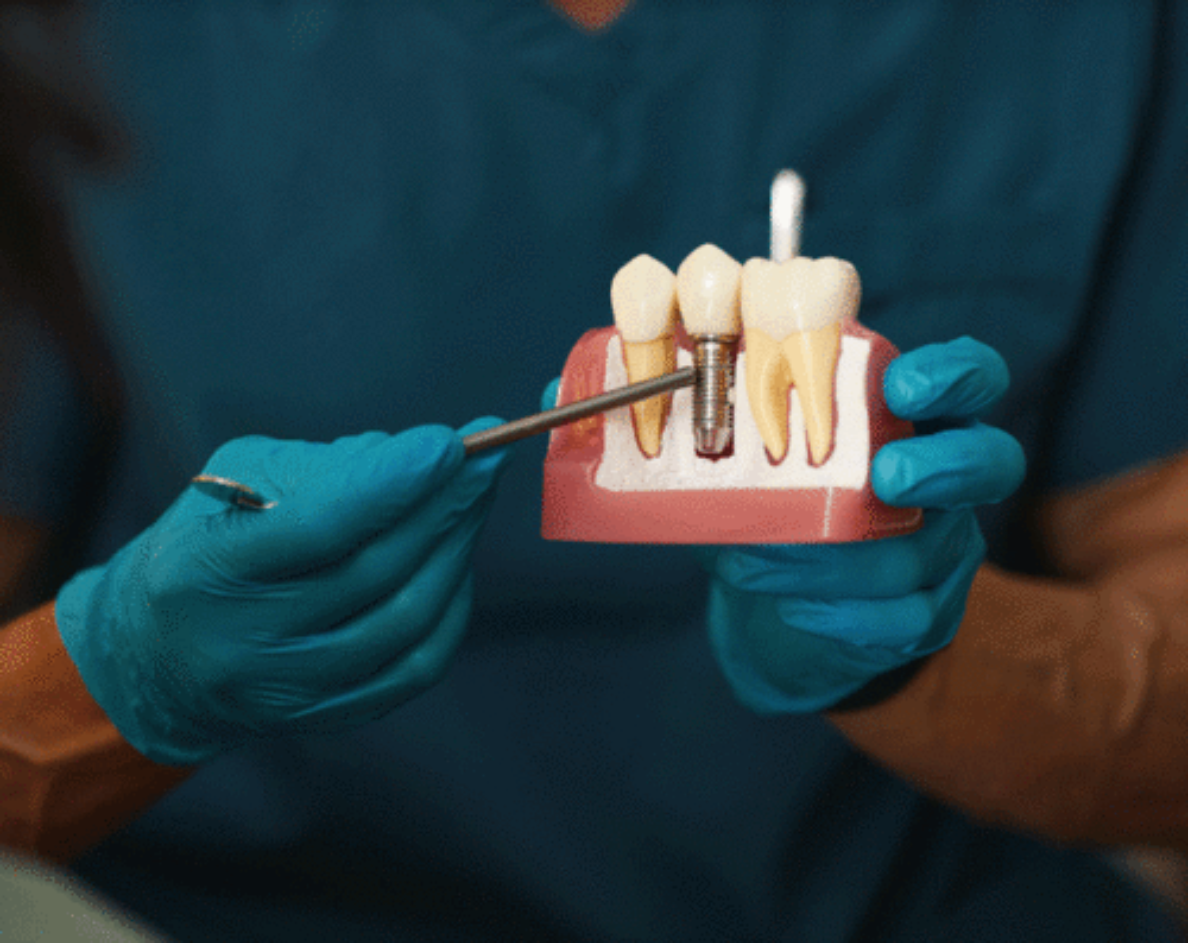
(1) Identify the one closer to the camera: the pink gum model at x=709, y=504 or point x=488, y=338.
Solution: pink gum model at x=709, y=504
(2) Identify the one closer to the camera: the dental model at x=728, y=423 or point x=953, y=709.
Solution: dental model at x=728, y=423
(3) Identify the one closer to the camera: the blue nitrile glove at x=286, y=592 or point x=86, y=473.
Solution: blue nitrile glove at x=286, y=592
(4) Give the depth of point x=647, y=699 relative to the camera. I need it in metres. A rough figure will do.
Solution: 0.48
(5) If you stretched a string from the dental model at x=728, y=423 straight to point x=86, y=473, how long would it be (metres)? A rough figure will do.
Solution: 0.24
